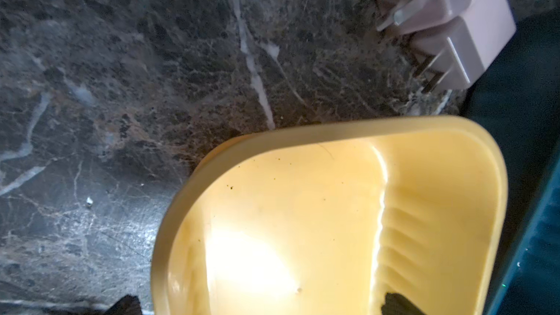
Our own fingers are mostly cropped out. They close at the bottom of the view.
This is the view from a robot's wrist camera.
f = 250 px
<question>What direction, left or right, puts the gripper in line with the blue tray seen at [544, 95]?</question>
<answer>Right</answer>
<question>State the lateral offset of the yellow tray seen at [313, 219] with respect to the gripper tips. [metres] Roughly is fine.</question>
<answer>Right: 0.04 m</answer>
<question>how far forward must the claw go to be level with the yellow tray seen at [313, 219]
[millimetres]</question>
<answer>Approximately 73 mm</answer>
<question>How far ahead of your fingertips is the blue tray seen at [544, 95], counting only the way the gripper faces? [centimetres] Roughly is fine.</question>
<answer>Approximately 7 cm</answer>
